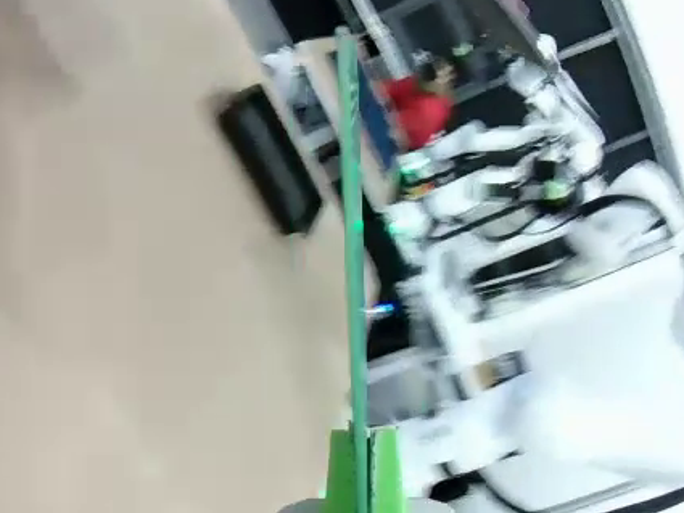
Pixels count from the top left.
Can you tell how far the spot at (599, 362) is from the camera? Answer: Depth: 161.2 in.
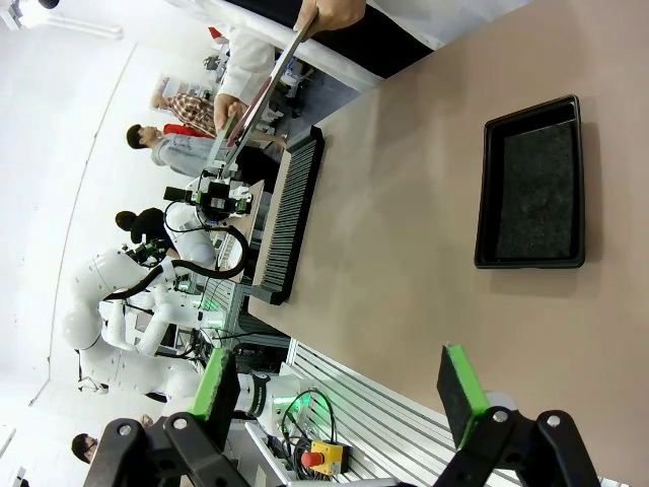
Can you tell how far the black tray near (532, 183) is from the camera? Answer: Depth: 14.3 in.
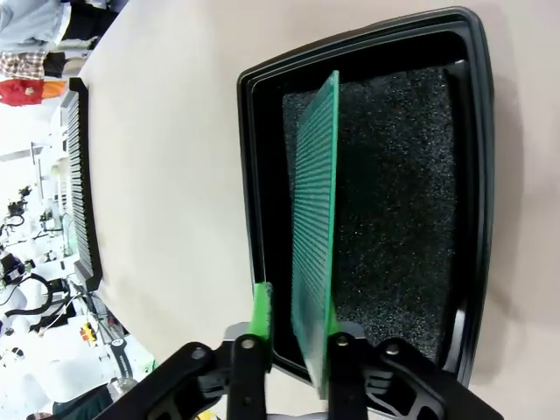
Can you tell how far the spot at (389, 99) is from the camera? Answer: Depth: 5.4 in.
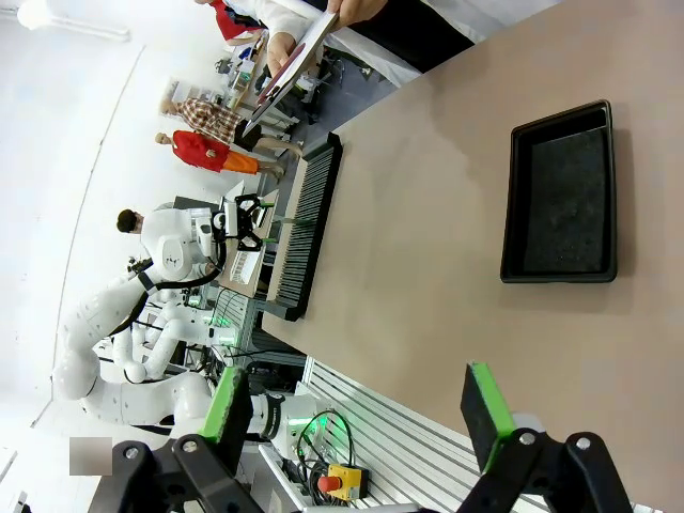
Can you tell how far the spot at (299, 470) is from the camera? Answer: Depth: 39.8 in.
